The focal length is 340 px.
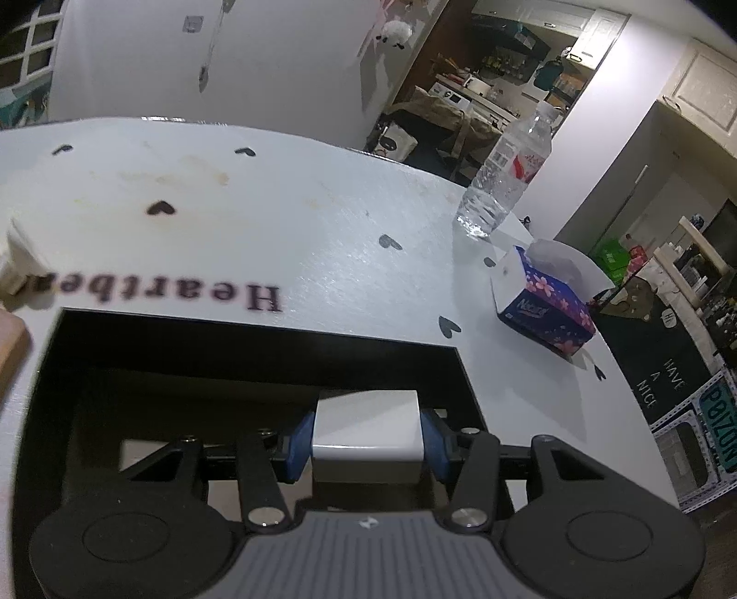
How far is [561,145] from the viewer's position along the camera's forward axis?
1404mm

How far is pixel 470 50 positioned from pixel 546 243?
3.259 metres

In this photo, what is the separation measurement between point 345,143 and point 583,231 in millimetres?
1258

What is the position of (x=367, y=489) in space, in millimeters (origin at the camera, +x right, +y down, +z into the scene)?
(0, 85, 179)

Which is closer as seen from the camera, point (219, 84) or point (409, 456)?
point (409, 456)

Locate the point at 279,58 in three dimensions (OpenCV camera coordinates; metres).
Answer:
(-0.252, -0.798, 0.724)

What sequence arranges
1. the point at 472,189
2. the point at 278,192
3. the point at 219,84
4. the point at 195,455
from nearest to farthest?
1. the point at 195,455
2. the point at 278,192
3. the point at 472,189
4. the point at 219,84

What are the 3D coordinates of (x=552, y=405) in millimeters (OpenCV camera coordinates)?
(181, 67, 297)

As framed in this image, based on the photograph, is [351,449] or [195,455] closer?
[195,455]

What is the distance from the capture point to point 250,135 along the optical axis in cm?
40.9

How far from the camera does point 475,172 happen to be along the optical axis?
1069 millimetres

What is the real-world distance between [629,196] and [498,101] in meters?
1.565

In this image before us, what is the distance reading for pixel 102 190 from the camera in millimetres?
237

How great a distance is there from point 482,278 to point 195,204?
1.061 feet

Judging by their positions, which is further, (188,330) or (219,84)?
(219,84)

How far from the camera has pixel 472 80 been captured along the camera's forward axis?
6.648ft

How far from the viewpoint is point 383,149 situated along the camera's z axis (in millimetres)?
991

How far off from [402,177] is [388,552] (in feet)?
1.758

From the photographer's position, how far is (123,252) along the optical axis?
0.688 ft

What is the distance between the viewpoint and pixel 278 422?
0.595 feet

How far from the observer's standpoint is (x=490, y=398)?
0.268 metres

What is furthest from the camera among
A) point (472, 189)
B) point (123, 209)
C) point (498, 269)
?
point (472, 189)

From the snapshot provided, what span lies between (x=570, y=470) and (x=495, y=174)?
1.409ft
